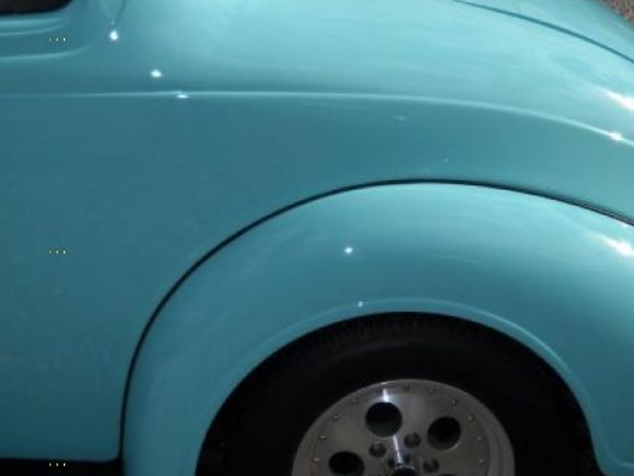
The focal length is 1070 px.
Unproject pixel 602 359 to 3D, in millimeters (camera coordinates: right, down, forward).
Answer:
(591, 250, 2225)

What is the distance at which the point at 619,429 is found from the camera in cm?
229

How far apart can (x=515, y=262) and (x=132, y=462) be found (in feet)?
3.04

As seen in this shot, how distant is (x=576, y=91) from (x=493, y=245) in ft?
1.42

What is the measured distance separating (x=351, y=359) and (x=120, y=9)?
867mm

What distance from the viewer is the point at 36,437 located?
2422mm

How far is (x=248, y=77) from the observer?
2.18 metres

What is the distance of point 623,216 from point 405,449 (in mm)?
703

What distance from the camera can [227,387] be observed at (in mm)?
2256

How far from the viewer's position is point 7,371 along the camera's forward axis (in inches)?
92.3

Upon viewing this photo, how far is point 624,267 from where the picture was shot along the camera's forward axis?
221cm

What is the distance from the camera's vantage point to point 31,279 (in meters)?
2.26

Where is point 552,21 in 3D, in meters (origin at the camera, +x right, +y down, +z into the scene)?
(0.59, -0.54, 2.63)

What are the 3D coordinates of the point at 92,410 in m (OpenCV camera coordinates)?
(-0.49, 0.38, 2.38)

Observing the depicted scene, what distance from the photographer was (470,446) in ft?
7.96

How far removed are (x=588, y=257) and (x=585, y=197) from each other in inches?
5.4

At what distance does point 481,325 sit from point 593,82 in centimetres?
62

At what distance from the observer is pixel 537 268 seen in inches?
85.8
